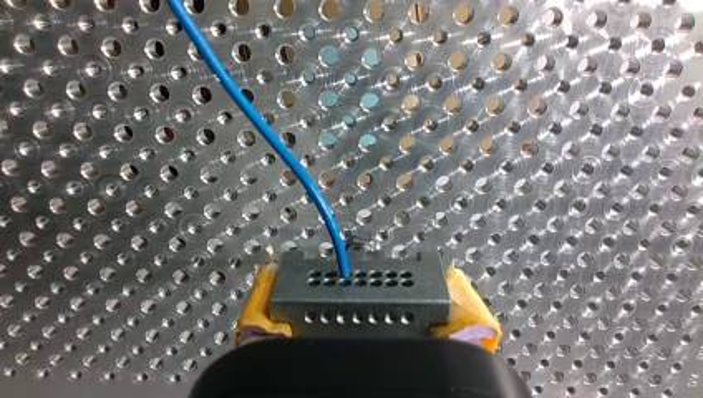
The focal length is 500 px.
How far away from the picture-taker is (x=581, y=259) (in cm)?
27.3

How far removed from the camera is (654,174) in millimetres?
253

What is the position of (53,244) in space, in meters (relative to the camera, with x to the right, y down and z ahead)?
(-0.162, 0.017, 0.271)

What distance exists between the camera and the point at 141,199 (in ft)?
0.855

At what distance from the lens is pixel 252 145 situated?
9.81 inches

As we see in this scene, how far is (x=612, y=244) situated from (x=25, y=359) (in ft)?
1.134

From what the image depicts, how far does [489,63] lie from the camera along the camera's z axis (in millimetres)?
233

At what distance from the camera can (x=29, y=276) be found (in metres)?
0.278

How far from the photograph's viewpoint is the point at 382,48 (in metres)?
0.231

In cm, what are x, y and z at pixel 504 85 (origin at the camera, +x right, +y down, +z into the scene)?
(7.2, -6.0, 23.7)

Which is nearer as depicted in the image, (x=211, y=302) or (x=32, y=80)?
(x=32, y=80)

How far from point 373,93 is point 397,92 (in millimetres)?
11

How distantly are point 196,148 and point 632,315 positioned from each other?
0.842 ft

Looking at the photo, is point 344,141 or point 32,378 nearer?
point 344,141

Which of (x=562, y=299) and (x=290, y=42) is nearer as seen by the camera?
(x=290, y=42)

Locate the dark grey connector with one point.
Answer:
(362, 294)

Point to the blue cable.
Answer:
(264,130)

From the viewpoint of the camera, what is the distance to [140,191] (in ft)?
0.849

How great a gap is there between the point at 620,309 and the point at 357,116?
7.30 inches
